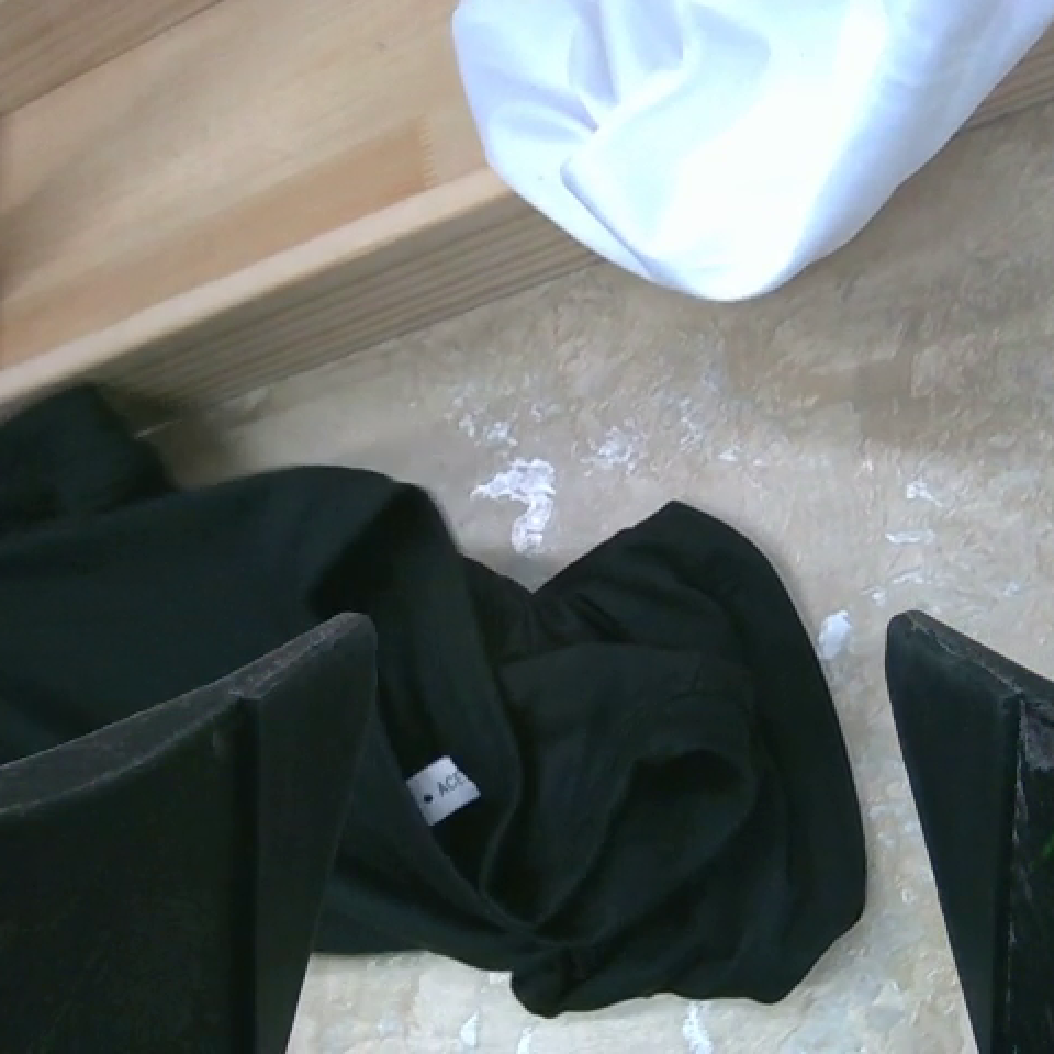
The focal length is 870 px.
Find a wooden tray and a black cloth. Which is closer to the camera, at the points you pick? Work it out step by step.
Wooden tray: at (233, 192), depth ≈ 39.9 cm
Black cloth: at (657, 839), depth ≈ 24.1 cm
Compare the depths: 24.1 < 39.9
Closer: black cloth
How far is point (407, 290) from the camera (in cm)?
32.4
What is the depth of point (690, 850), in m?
0.24
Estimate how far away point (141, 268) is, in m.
0.41
